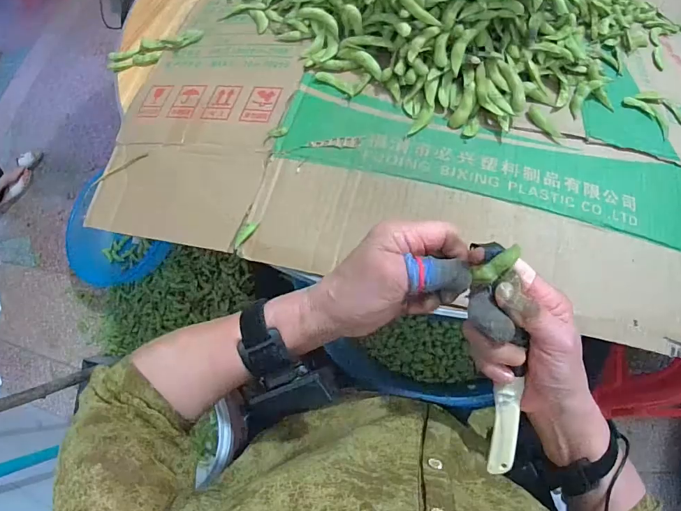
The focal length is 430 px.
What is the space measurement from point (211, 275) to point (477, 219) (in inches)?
35.61

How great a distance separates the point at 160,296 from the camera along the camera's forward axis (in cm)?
115.7

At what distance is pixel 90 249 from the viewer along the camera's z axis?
1.29 metres

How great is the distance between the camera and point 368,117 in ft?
1.49

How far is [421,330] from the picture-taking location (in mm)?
598

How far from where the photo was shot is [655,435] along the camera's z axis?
35.05 inches

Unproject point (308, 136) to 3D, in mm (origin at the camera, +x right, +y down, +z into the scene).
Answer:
(-35, -128, 450)

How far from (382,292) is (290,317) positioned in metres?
0.07

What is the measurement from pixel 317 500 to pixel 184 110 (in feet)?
1.48

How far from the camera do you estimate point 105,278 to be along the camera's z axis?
4.136ft

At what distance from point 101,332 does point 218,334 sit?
1.13 meters

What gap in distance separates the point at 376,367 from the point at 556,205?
1.060 feet

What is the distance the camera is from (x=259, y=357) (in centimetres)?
30.9

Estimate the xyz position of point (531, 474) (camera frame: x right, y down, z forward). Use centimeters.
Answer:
(16.3, 18.4, 30.6)

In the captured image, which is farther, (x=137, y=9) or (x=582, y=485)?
(x=137, y=9)

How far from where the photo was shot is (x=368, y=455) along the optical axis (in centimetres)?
30.9

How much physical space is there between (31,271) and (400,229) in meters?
1.59

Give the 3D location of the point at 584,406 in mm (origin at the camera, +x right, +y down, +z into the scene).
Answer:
(184, 110, 272)

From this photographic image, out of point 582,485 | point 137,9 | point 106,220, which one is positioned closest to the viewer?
point 582,485

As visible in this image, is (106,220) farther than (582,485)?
Yes

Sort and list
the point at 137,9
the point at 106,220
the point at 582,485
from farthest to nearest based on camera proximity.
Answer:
1. the point at 137,9
2. the point at 106,220
3. the point at 582,485

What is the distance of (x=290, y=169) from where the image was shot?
439mm

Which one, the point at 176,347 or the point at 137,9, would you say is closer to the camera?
the point at 176,347
